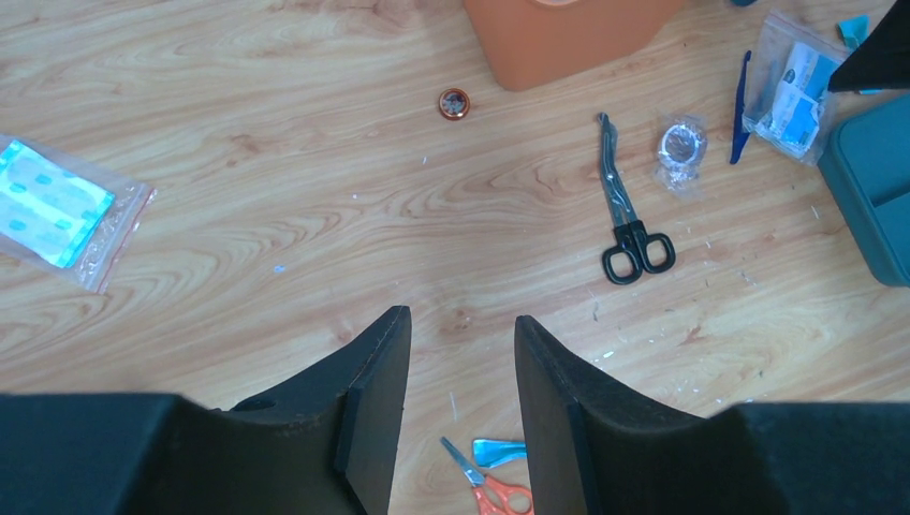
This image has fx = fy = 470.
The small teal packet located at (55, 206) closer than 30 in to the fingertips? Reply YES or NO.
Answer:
YES
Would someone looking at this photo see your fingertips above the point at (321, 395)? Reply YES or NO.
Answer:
YES
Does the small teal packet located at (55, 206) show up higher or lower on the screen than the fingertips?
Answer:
higher
